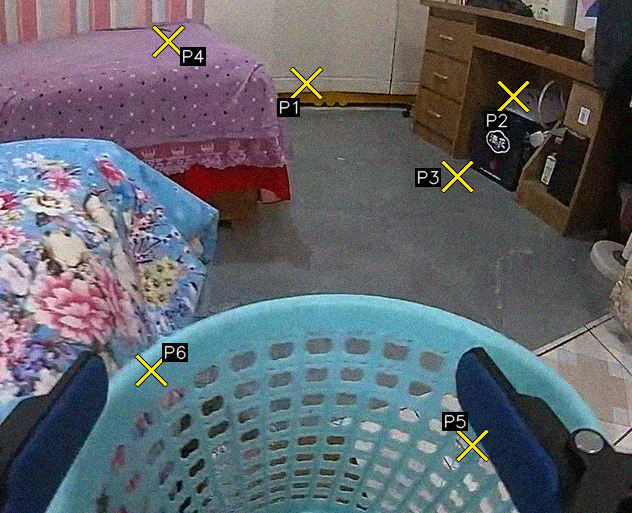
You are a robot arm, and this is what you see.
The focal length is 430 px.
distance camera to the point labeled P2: 176 cm.
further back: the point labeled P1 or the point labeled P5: The point labeled P1.
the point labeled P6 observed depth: 19 cm.
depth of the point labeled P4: 130 cm.
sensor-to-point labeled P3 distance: 177 cm.
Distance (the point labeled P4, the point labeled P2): 153 cm.
